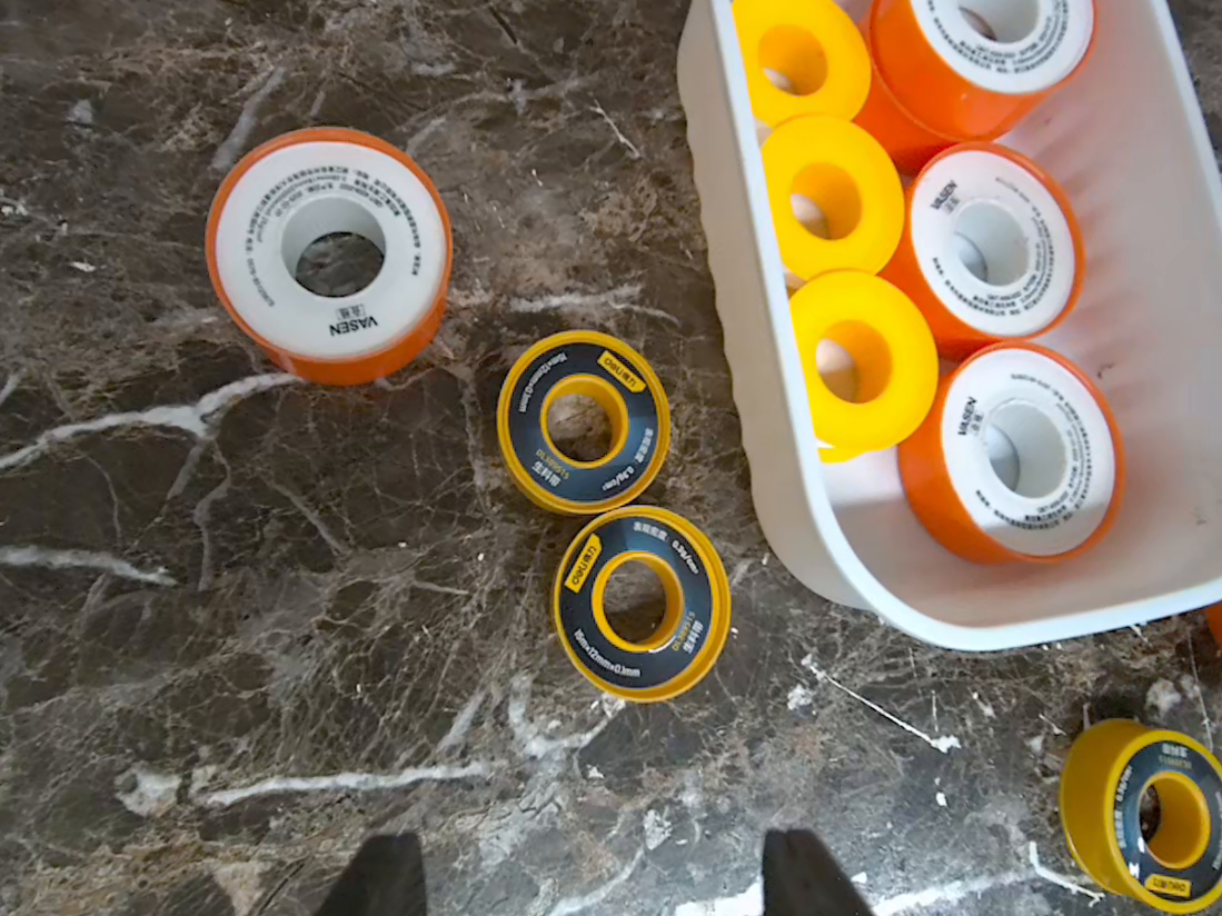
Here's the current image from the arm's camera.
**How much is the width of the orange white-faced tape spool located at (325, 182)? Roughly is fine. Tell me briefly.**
About 7 centimetres across.

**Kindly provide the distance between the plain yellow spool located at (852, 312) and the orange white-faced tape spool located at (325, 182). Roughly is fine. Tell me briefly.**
Just about 17 centimetres.

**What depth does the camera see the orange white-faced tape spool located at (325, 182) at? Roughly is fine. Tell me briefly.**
Somewhere near 23 centimetres.

